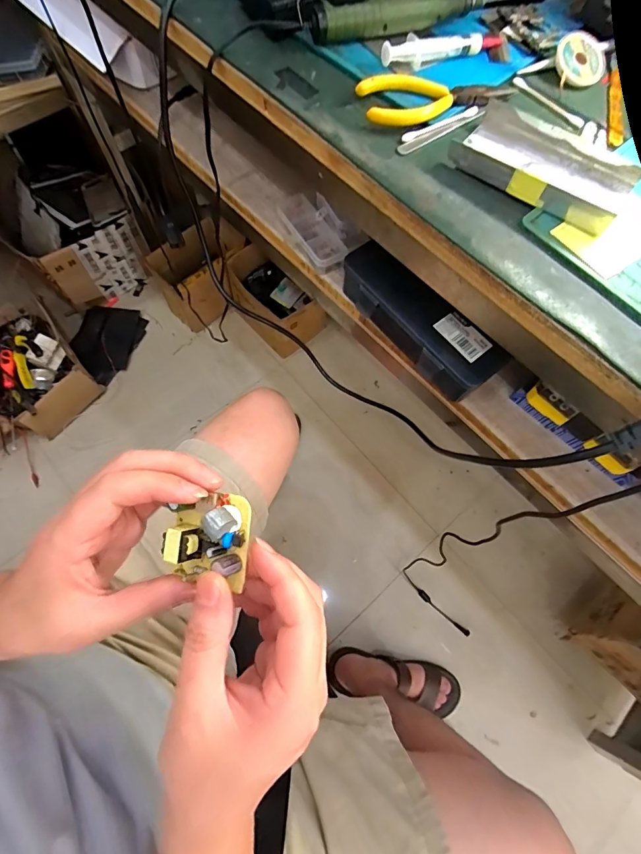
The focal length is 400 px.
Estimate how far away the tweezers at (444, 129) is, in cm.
30.8
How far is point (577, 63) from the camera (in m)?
0.330
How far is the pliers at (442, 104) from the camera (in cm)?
31.3
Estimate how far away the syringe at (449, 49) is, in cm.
33.3
